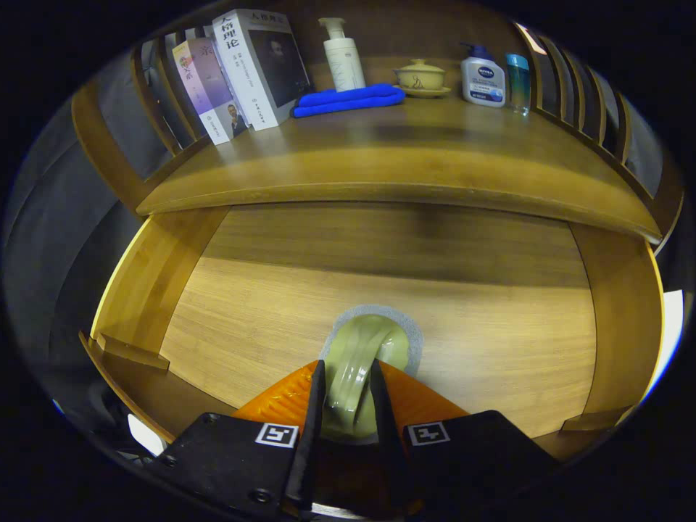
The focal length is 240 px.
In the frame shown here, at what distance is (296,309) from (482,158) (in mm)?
205

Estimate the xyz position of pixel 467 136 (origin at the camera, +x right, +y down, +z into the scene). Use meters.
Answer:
(0.097, -0.118, 0.151)

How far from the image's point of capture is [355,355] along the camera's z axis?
0.435 feet

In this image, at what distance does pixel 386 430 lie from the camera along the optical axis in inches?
2.53

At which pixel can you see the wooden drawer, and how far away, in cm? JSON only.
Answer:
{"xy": [475, 326], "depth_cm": 16.5}

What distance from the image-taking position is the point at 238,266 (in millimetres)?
252

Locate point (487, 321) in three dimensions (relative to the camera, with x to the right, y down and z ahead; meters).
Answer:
(0.114, 0.056, 0.165)

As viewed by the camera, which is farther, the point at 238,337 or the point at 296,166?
the point at 238,337

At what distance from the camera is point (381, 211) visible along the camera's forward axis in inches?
10.27

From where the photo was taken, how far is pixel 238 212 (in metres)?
0.32

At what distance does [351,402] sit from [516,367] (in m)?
0.13

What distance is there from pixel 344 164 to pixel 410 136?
0.217ft

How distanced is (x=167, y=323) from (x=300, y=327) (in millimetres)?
190

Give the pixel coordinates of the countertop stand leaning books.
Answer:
[246,69]

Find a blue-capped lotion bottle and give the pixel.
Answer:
[481,77]

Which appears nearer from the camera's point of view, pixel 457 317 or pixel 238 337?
pixel 457 317

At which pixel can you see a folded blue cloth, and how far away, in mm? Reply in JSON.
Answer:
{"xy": [349, 99], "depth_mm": 218}

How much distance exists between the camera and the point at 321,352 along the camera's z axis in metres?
0.17

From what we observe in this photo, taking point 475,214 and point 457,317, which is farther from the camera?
point 475,214

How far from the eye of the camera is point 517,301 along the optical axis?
16.7 centimetres

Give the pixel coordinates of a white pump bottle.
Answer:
[344, 58]

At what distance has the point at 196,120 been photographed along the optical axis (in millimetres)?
229

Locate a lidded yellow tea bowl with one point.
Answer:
(421, 77)
